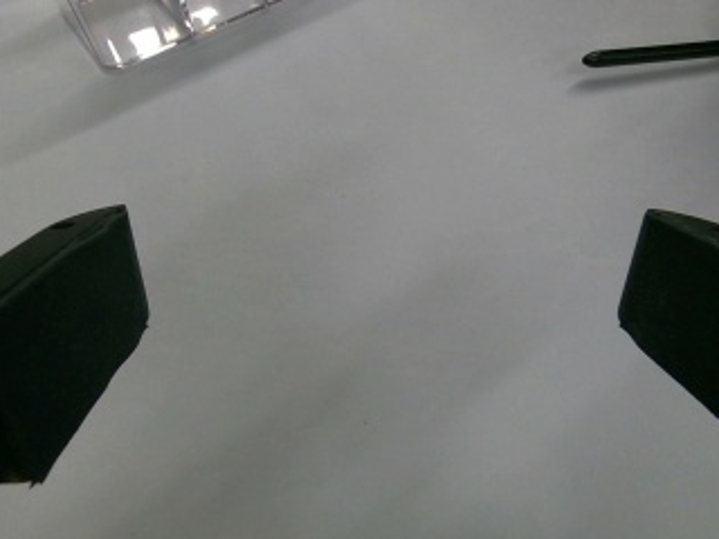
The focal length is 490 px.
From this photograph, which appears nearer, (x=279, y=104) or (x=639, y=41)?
(x=279, y=104)

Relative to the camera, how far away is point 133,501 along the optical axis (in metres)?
0.140

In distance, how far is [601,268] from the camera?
18.1 cm

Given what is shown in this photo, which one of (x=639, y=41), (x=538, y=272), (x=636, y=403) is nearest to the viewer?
(x=636, y=403)

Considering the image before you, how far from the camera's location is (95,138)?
20.1cm

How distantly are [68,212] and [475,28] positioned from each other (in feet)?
0.673

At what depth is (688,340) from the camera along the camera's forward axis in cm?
7.8

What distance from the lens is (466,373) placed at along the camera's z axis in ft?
0.529

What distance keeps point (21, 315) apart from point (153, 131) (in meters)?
0.163

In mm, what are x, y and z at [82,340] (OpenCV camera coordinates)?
(-42, 11, 73)

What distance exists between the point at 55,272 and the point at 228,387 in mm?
96

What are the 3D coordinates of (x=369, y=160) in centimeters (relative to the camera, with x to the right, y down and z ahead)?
(0.4, -4.5, 20.1)

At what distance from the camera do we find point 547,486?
0.146 metres

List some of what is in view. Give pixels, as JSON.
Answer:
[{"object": "clear box", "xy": [158, 23]}]

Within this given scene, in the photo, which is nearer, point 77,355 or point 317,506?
point 77,355

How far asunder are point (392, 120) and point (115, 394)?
0.151 metres

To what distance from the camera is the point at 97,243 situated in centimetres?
7.6

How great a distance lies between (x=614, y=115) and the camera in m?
0.219
